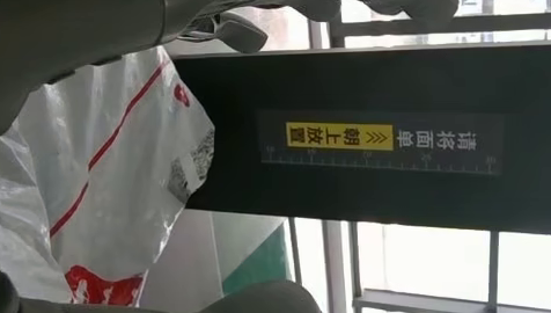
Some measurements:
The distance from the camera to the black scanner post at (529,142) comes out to 35 cm.
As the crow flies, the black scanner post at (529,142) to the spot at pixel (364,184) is 14 cm.
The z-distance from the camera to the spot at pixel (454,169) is 38 cm.
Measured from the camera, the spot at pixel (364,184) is 42 cm away.
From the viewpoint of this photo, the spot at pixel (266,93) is 44 cm away.
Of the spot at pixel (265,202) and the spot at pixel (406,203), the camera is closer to the spot at pixel (406,203).
